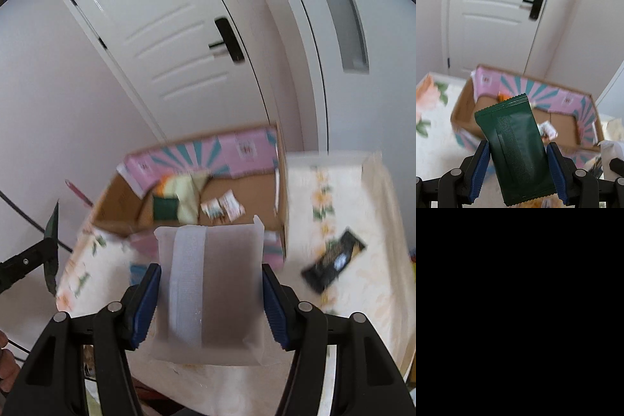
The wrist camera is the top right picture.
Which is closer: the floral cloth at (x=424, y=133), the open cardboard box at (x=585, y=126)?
the floral cloth
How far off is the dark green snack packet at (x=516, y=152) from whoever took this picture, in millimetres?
around 113 millimetres
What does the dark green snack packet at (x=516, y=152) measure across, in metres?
around 0.04 metres
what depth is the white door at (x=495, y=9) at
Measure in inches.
around 36 inches
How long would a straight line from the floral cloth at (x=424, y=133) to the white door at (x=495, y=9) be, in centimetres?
around 100 centimetres
